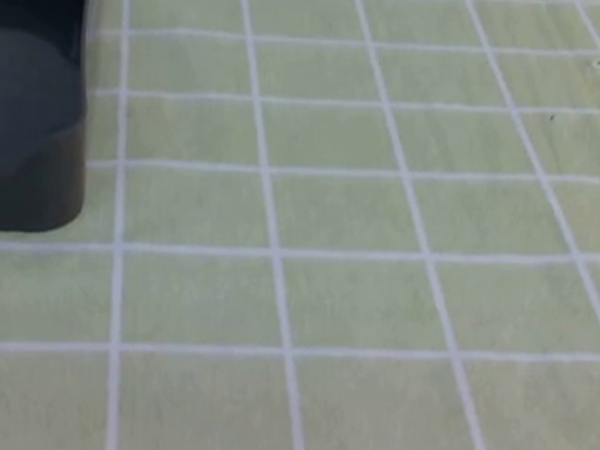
[request] Please report the distance between the lens and pixel (432, 75). Roughly is fine.
[reply] 43 cm
[request] Please report the distance between the lens and the rack at (22, 66). Roughly is fine.
[reply] 39 cm
[request] Please report the distance between the lens and pixel (421, 79). Roughly is fine.
[reply] 42 cm
[request] Please report the distance between the lens and pixel (531, 353). Roughly is fine.
[reply] 33 cm
